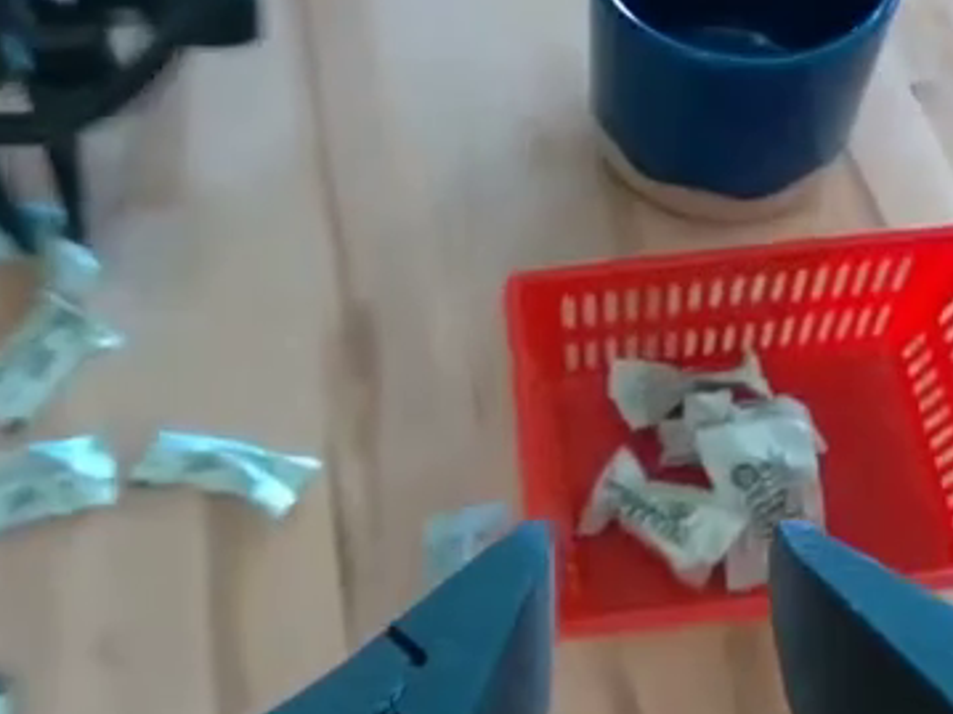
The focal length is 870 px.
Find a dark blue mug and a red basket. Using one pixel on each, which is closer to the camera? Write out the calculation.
Dark blue mug: at (736, 27), depth ≈ 36.3 cm
Red basket: at (872, 319), depth ≈ 30.7 cm
Depths: 30.7 < 36.3
Closer to the camera: red basket
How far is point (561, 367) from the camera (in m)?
0.303
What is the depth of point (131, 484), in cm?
30.2
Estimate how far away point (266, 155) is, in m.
0.358
